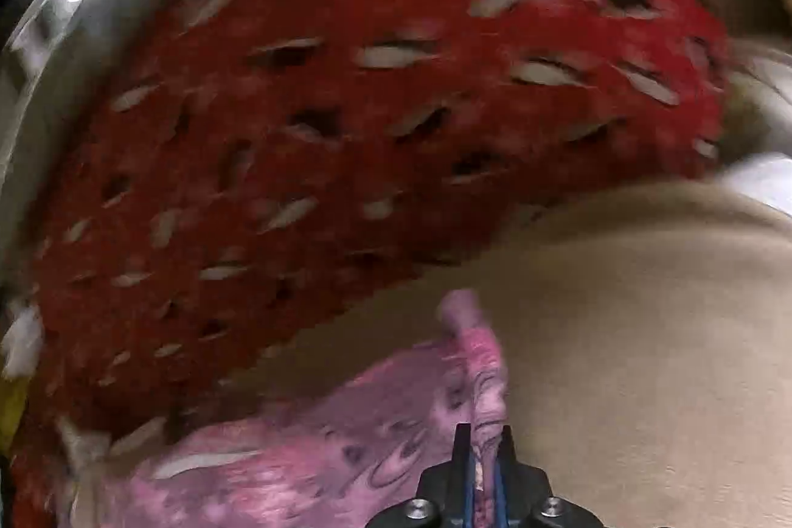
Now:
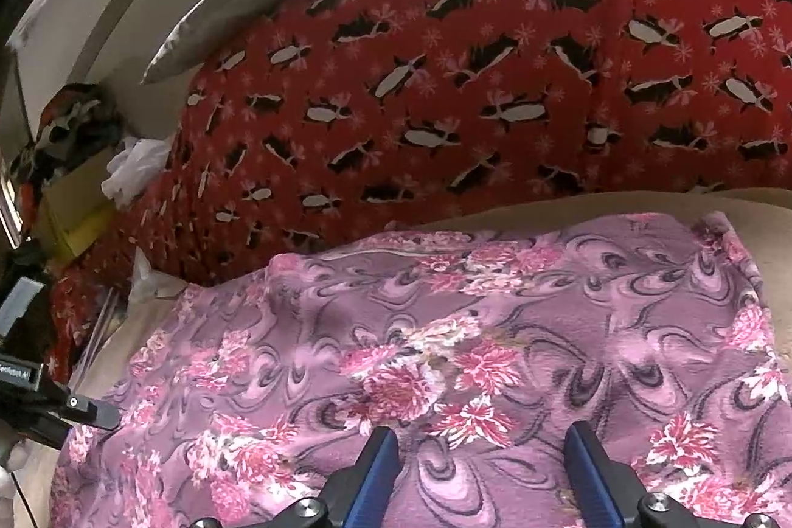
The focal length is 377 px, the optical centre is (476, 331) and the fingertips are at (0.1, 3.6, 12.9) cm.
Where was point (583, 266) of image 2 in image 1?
[331, 468]
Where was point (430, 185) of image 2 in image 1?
[249, 311]
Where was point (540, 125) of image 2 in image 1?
[316, 217]
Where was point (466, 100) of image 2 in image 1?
[235, 221]
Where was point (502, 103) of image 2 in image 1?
[270, 210]
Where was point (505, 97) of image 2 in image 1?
[269, 203]
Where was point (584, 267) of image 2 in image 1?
[332, 469]
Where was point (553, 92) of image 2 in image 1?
[312, 177]
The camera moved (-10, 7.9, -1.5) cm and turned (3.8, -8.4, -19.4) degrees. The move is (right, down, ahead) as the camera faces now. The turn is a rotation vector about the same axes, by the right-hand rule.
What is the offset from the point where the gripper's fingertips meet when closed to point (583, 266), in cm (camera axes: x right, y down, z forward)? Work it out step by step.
Match in image 1: (331, 468)
Lens distortion: too large to triangulate
Depth ≈ 16.2 cm
Right of the camera ≈ 4.8 cm
Down from the camera ≈ -2.9 cm
Offset = (right, down, depth) − fingertips = (4.8, -2.9, 16.2) − (0.1, 3.6, 12.9) = (4.7, -6.5, 3.3) cm
Between the fingers? no
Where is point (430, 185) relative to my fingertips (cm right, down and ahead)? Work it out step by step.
Match in image 1: (249, 311)
Lens distortion: too large to triangulate
Depth ≈ 33.1 cm
Right of the camera ≈ -4.3 cm
Down from the camera ≈ -13.6 cm
Offset = (right, down, depth) − fingertips = (-4.3, -13.6, 33.1) − (0.1, 3.6, 12.9) = (-4.4, -17.2, 20.2) cm
Between the fingers? no
